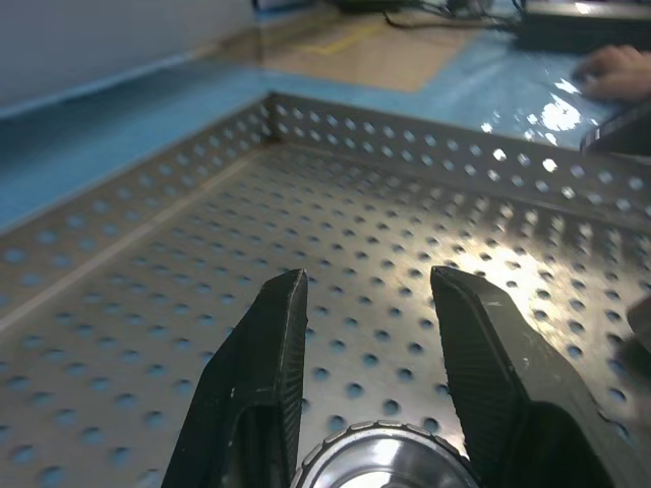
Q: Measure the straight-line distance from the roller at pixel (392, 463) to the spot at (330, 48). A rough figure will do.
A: 57 cm.
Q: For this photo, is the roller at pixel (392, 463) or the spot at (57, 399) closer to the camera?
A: The roller at pixel (392, 463).
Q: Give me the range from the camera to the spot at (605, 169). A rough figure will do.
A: 23 cm.
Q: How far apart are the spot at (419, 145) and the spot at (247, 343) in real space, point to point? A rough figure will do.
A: 24 cm.
